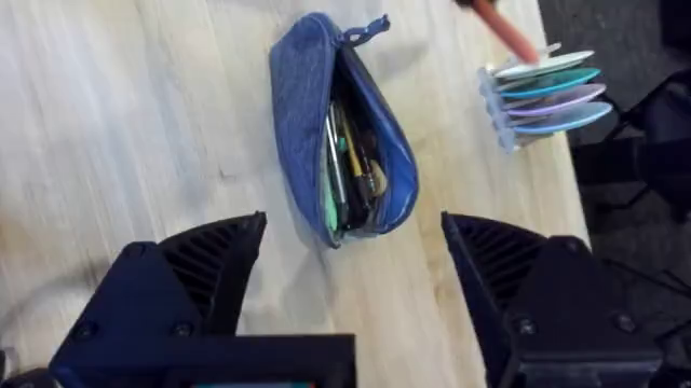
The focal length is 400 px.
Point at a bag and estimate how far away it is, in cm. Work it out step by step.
Pixel: (337, 127)
Opposite edges: (276, 139), (393, 117)
Size in pixels = sqrt((393 - 276)^2 + (139 - 117)^2) = 119 px
Physical size ≈ 12.4 cm
Distance = focal length * physical size / size in pixels = 400 * 12.4 / 119 = 41.7 cm
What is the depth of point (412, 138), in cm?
49.6
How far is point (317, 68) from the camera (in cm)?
36.5
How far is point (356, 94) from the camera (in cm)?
38.0
